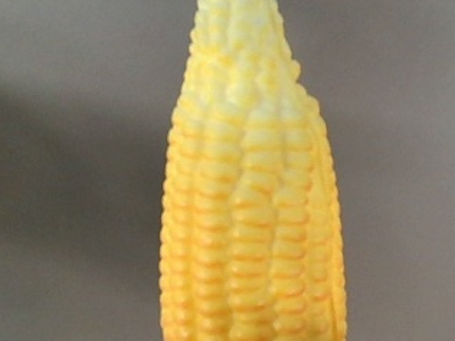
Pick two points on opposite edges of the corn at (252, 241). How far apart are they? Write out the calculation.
Actual size: about 4.1 cm
Endpoints: (161, 241), (340, 241)
Apparent size = 340 - 161 = 179 px
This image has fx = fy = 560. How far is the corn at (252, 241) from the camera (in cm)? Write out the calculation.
Distance from the camera = focal length * actual size / apparent size = 560 * 4.1 / 179 = 12.8 cm
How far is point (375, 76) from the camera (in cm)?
32.5
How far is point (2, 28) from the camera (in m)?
0.382
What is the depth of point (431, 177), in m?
0.338
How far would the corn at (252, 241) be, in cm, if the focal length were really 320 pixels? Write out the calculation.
Distance from the camera = focal length * actual size / apparent size = 320 * 4.1 / 179 = 7.3 cm
